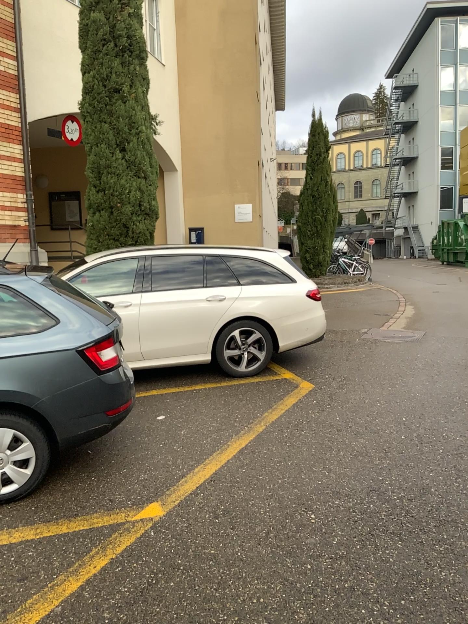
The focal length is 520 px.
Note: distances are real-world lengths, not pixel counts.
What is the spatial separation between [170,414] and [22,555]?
78.3 inches

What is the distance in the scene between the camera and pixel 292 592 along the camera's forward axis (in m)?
2.37

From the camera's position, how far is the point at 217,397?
4.97 metres

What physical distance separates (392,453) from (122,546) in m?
1.99

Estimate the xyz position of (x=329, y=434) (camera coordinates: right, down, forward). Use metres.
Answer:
(0.75, 1.01, 4.08)

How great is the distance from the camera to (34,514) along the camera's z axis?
10.0 feet

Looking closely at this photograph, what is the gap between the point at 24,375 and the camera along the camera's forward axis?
3170 mm

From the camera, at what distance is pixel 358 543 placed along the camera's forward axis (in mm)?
2699

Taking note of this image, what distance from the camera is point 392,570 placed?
249cm

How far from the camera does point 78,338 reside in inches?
136

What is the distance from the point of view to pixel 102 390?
3.43 meters

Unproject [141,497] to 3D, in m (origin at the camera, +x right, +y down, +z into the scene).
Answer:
(-0.56, 1.18, 3.20)

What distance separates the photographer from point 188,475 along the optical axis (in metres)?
3.47

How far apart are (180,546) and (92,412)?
1110 millimetres

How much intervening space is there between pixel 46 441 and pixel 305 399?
2380 mm

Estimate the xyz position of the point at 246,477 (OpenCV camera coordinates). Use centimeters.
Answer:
(9, 114, 344)

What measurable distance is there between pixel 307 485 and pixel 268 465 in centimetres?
37

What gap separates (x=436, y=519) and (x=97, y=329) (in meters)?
2.43
